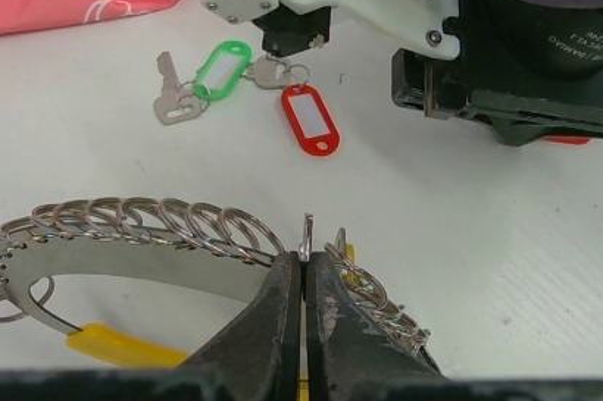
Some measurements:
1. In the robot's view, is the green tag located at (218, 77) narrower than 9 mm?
No
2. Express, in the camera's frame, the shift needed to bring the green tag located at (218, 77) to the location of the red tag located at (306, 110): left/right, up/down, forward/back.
Right 49 mm, down 20 mm, back 9 mm
